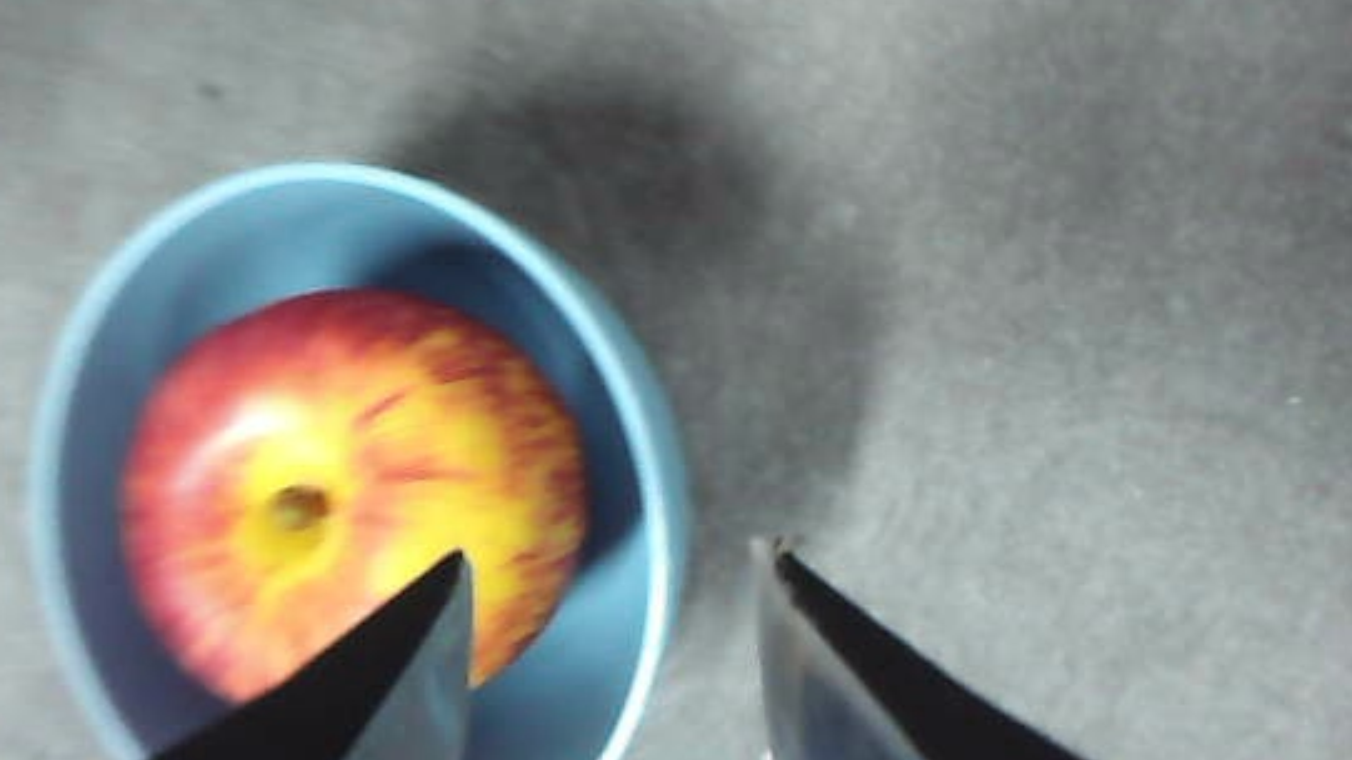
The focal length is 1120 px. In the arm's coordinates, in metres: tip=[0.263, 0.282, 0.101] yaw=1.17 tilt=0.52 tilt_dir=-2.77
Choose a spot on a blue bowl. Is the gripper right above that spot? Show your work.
Blue bowl: at (258, 238)
Spot straight below the gripper: (788, 494)
Offset right in the image: about -0.086 m
Offset up in the image: about 0.047 m
Image right, in the arm's axes = (cos(yaw), sin(yaw)) = (cos(1.17), sin(1.17)) = (0.390, 0.921)
Image up, in the arm's axes = (-sin(yaw), cos(yaw)) = (-0.921, 0.390)
Move = offset right * image right + offset up * image up = -0.086 * (0.390, 0.921) + 0.047 * (-0.921, 0.390) = (-0.077, -0.061) m
Goal = tip + move = (0.263, 0.282) + (-0.077, -0.061) = (0.186, 0.221) m
Distance to move = sqrt((-0.077)^2 + (-0.061)^2) = 0.098 m
Lined up (within 0.02 m)? 0.098 >= 0.02, so no
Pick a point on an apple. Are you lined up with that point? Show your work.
Apple: at (341, 438)
Spot straight below the gripper: (788, 494)
Offset right in the image: about -0.056 m
Offset up in the image: about 0.013 m
Image right, in the arm's axes = (cos(yaw), sin(yaw)) = (cos(1.17), sin(1.17)) = (0.390, 0.921)
Image up, in the arm's axes = (-sin(yaw), cos(yaw)) = (-0.921, 0.390)
Move = offset right * image right + offset up * image up = -0.056 * (0.390, 0.921) + 0.013 * (-0.921, 0.390) = (-0.034, -0.047) m
Goal = tip + move = (0.263, 0.282) + (-0.034, -0.047) = (0.229, 0.235) m
Distance to move = sqrt((-0.034)^2 + (-0.047)^2) = 0.058 m
Lined up (within 0.02 m)? 0.058 >= 0.02, so no
